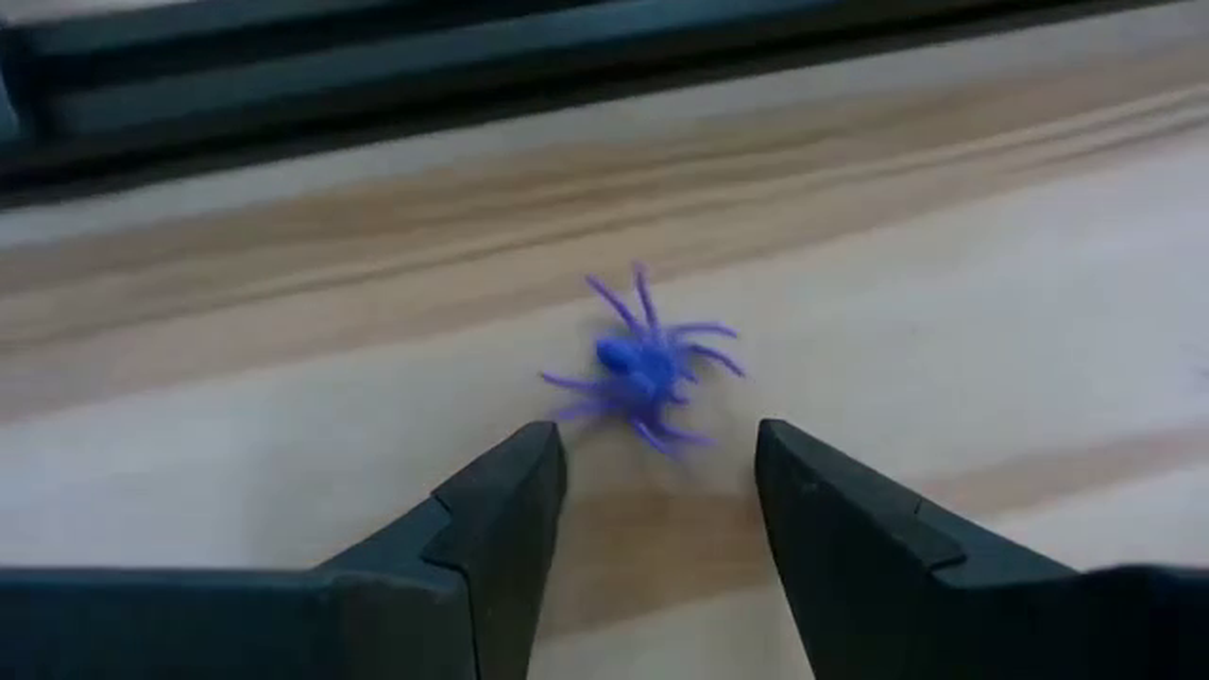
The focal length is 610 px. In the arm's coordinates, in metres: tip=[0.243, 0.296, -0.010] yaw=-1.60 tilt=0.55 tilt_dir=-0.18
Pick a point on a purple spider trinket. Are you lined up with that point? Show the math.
Purple spider trinket: at (645, 357)
Spot straight below the gripper: (664, 452)
Error right in the image ≈ -0.003 m
Error up in the image ≈ 0.017 m
Image right, in the arm's axes = (cos(yaw), sin(yaw)) = (cos(-1.60), sin(-1.60)) = (-0.029, -1.000)
Image up, in the arm's axes = (-sin(yaw), cos(yaw)) = (1.000, -0.029)
Move = error right × image right + error up × image up = -0.003 × (-0.029, -1.000) + 0.017 × (1.000, -0.029) = (0.017, 0.003) m
Target = tip + move = (0.243, 0.296) + (0.017, 0.003) = (0.260, 0.299) m
Length of the move = √(0.017² + 0.003²) = 0.017 m
Lined up (within 0.02 m)? 0.017 < 0.02, so yes
